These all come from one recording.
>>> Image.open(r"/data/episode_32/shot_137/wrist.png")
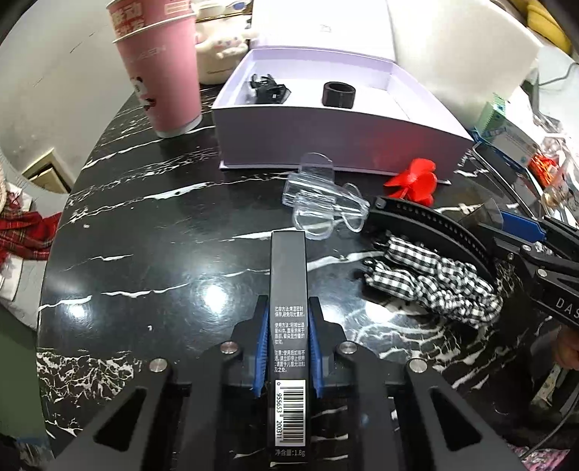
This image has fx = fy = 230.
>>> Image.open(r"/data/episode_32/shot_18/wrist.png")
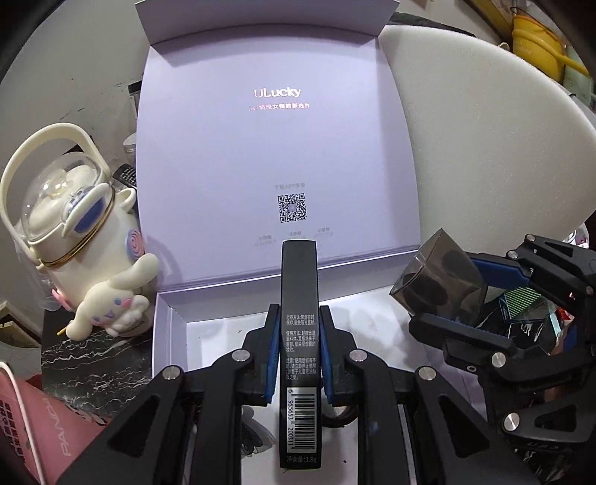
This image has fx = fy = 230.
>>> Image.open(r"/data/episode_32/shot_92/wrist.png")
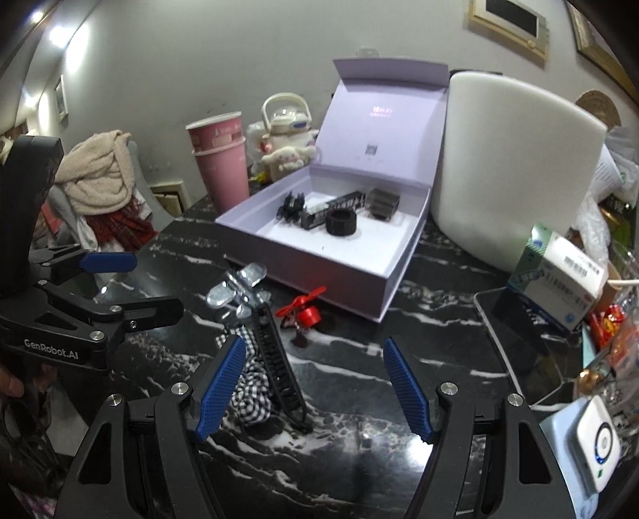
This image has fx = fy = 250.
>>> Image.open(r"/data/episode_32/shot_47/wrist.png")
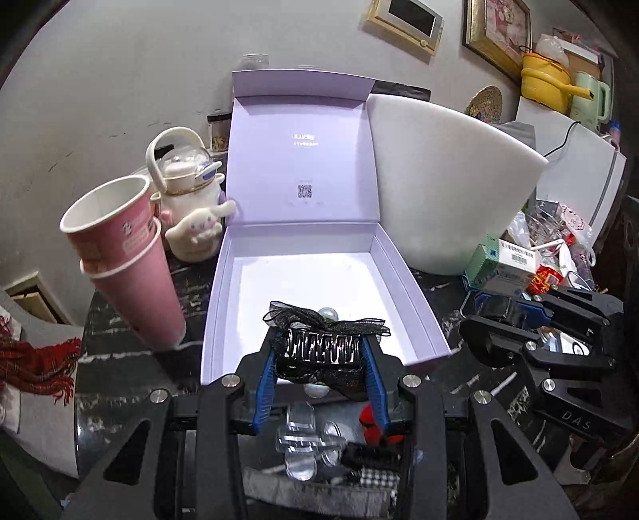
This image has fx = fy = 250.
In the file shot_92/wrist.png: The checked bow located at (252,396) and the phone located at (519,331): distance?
27.0 cm
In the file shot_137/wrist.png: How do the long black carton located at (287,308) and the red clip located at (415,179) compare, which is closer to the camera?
the long black carton
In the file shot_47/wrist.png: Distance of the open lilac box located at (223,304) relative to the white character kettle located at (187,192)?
14.6 cm
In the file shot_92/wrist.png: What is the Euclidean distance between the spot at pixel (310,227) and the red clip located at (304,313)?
16.4 cm
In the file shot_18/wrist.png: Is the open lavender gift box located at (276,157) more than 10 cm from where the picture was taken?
yes
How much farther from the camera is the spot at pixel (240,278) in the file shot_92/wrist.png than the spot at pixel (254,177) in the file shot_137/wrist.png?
7.6 cm
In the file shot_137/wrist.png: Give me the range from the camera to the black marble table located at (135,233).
15.2 cm
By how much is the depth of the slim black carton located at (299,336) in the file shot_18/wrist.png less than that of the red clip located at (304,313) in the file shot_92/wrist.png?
12.4 cm
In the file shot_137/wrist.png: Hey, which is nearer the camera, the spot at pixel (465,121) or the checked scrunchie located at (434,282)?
the checked scrunchie located at (434,282)
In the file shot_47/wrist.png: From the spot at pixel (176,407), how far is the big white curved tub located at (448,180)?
35.3 cm
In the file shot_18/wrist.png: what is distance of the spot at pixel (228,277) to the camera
15.5 cm
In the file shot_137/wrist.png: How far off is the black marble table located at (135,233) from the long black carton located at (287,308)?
13.4 cm
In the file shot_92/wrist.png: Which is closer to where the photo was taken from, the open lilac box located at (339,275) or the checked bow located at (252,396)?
the checked bow
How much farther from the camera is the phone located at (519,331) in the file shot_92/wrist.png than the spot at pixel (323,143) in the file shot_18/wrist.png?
4.0 cm
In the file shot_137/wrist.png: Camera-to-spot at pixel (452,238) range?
11.9 cm
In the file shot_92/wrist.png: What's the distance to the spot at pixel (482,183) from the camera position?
24.7 cm
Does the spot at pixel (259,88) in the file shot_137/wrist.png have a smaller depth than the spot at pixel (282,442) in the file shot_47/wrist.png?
no
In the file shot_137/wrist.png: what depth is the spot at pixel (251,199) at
17.1 cm
